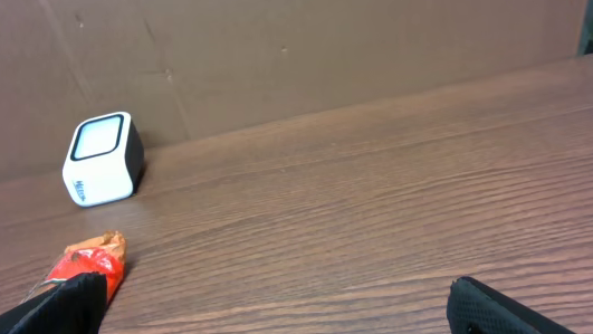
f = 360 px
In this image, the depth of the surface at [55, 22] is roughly 0.528 m.
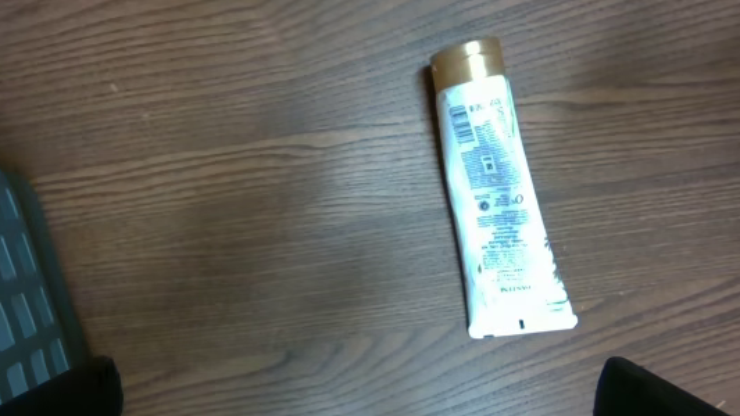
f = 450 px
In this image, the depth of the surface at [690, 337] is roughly 0.366 m.
